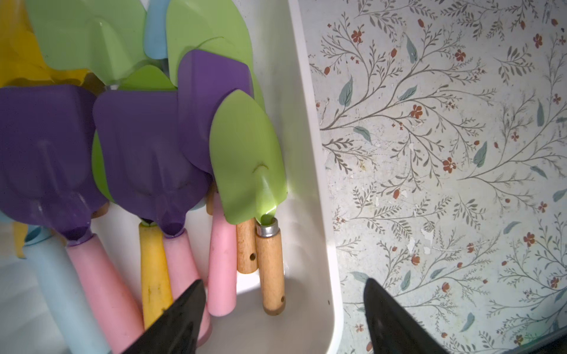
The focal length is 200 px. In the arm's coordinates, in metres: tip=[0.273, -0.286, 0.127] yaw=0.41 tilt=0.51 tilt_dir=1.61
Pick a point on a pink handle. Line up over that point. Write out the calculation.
Pink handle: pixel (111, 300)
Spot straight below the gripper: (265, 242)
Gap right in the image ≈ -0.115 m
Gap up in the image ≈ -0.036 m
Image right, in the arm's axes = (cos(yaw), sin(yaw)) = (cos(0.41), sin(0.41)) = (0.917, 0.399)
Image up, in the arm's axes = (-sin(yaw), cos(yaw)) = (-0.399, 0.917)
Move = gap right · image right + gap up · image up = -0.115 · (0.917, 0.399) + (-0.036) · (-0.399, 0.917) = (-0.091, -0.079) m
Target = tip + move = (0.273, -0.286) + (-0.091, -0.079) = (0.182, -0.365) m
Length of the move = √((-0.091)² + (-0.079)²) = 0.121 m
Lined up to begin with (within 0.02 m)? 0.121 ≥ 0.02, so no
